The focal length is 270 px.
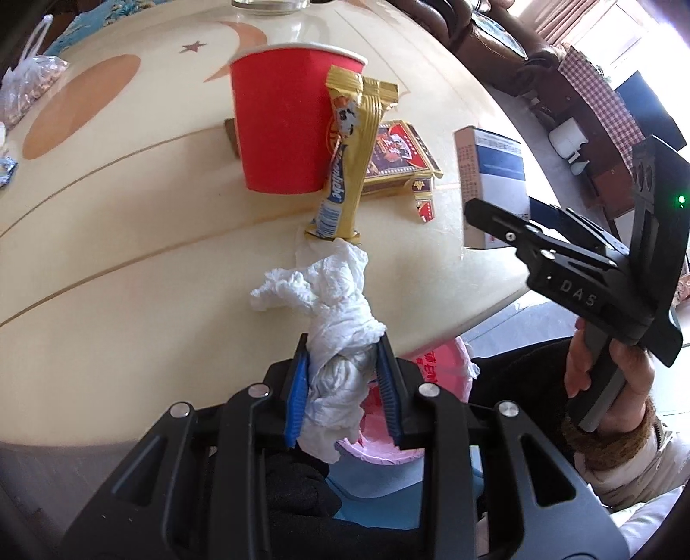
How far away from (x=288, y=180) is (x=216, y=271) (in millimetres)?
73

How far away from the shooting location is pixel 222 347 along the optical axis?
0.145m

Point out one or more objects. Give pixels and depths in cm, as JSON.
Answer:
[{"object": "red-and-gold cigarette pack", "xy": [397, 160], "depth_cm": 18.9}, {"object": "crumpled white tissue", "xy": [328, 302], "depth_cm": 11.2}, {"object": "gold snack wrapper", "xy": [345, 160], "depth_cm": 12.2}, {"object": "red paper cup", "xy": [280, 121], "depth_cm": 11.8}]

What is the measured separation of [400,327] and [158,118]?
276 mm

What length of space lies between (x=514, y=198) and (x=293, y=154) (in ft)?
0.505

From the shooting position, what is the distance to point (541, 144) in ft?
4.392

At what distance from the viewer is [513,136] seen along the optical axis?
0.309 m

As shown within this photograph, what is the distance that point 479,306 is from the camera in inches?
8.04

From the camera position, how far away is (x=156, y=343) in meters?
0.132

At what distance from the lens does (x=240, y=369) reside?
14.4cm

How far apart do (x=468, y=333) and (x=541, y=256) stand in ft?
2.406

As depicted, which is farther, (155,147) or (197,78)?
(197,78)

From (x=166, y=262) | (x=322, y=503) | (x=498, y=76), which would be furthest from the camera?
(x=498, y=76)

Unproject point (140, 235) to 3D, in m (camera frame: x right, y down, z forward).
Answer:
(-0.143, -0.029, 0.143)

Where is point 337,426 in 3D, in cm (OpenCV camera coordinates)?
(-0.3, 5.6, 8.8)

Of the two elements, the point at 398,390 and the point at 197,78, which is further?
the point at 197,78

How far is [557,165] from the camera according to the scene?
1350 mm

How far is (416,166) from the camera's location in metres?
0.193
